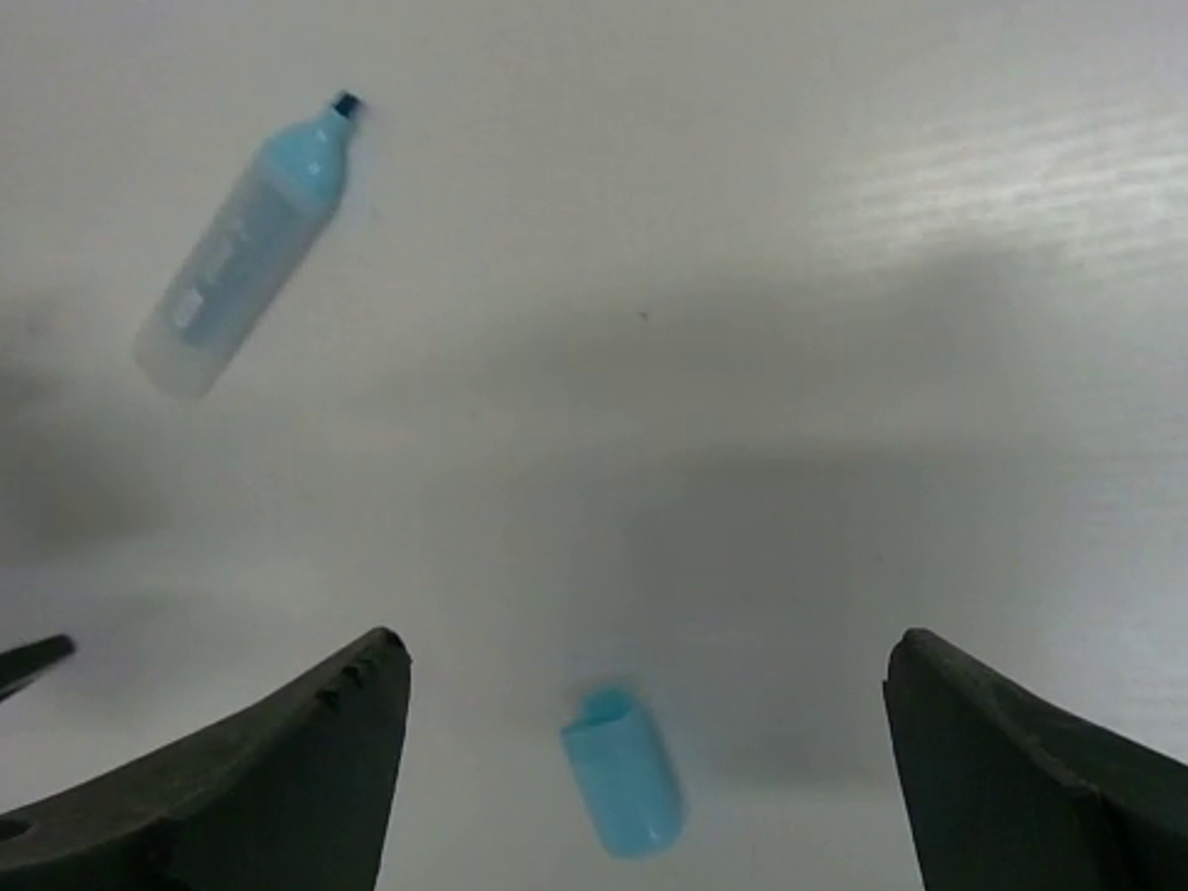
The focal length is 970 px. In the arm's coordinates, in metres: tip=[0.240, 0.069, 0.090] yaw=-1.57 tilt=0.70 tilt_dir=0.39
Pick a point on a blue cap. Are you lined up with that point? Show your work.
Blue cap: at (621, 774)
Spot straight below the gripper: (773, 507)
Error right in the image: about -0.037 m
Error up in the image: about -0.073 m
Image right, in the arm's axes = (cos(yaw), sin(yaw)) = (cos(-1.57), sin(-1.57)) = (0.001, -1.000)
Image up, in the arm's axes = (-sin(yaw), cos(yaw)) = (1.000, 0.001)
Move = error right * image right + error up * image up = -0.037 * (0.001, -1.000) + (-0.073) * (1.000, 0.001) = (-0.073, 0.037) m
New position = tip + move = (0.240, 0.069) + (-0.073, 0.037) = (0.167, 0.106) m
Length of the move = sqrt((-0.073)^2 + 0.037^2) = 0.082 m
Lined up (within 0.02 m)? 0.082 >= 0.02, so no
